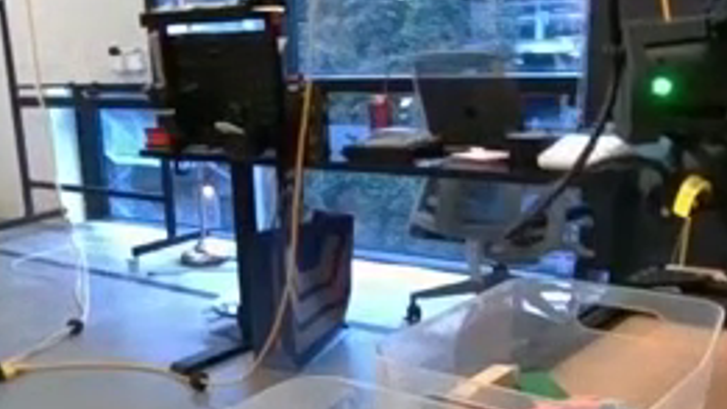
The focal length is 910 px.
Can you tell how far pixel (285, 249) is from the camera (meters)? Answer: 3.00
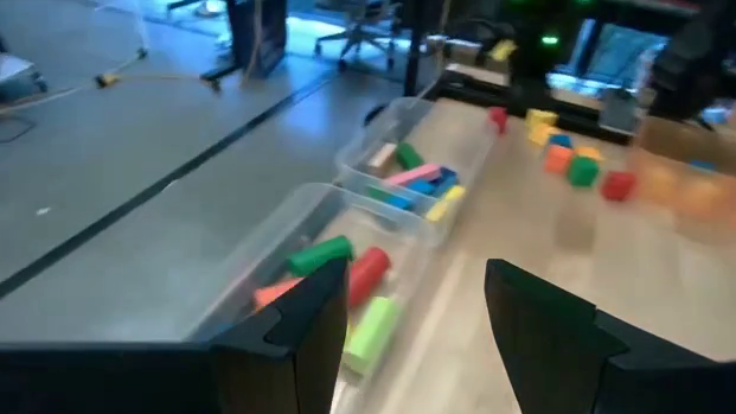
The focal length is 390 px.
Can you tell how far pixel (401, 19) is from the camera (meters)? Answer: 2.75
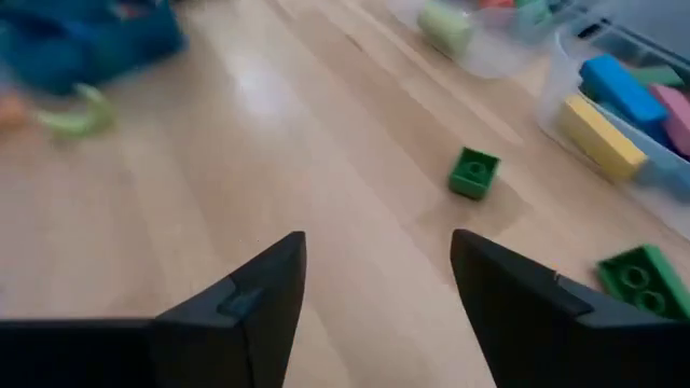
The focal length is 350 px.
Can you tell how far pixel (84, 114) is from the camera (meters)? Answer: 0.38
